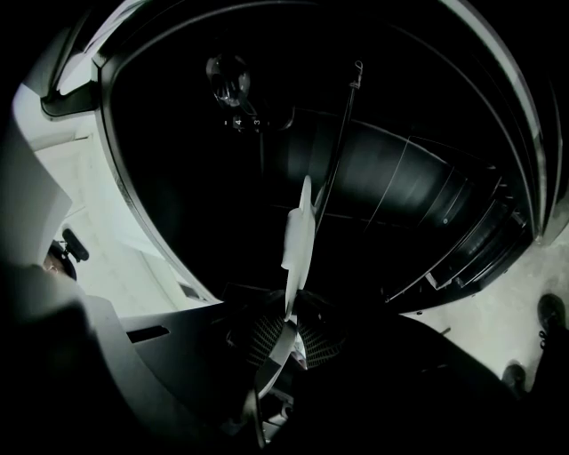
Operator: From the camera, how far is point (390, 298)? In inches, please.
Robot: 8.5in
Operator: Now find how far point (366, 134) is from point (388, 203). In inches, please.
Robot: 7.9in
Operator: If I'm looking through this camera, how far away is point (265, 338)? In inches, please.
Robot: 3.2in
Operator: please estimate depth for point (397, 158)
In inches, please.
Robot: 10.2in
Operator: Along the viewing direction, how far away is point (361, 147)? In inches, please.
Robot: 10.3in
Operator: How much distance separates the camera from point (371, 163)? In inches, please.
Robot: 11.0in
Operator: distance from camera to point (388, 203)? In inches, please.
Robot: 13.1in
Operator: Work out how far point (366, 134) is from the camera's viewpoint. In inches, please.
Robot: 9.6in
